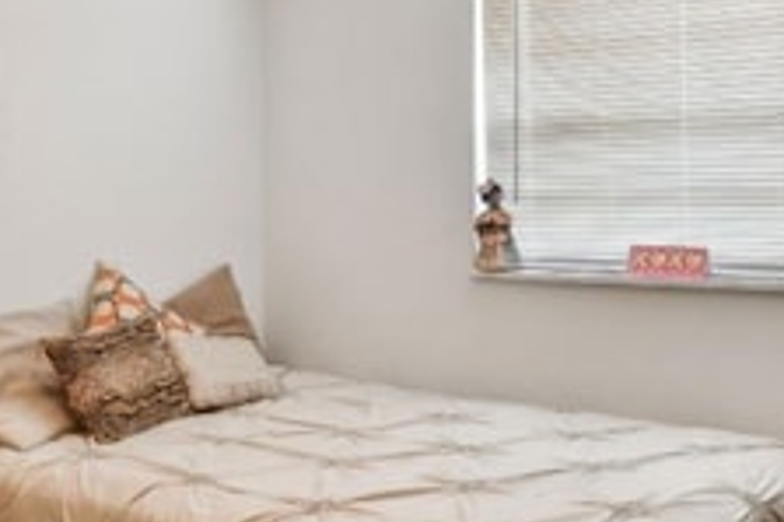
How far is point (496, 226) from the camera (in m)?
3.566
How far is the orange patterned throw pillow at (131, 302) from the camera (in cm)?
335.5
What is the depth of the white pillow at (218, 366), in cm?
334.8
